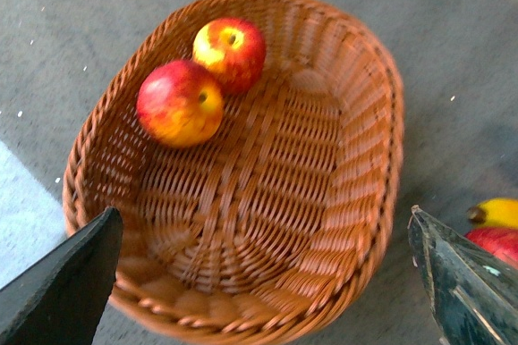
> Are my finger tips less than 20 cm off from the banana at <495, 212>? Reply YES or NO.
NO.
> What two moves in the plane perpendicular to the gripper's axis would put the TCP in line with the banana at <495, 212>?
20.2 cm right, then 11.8 cm down.
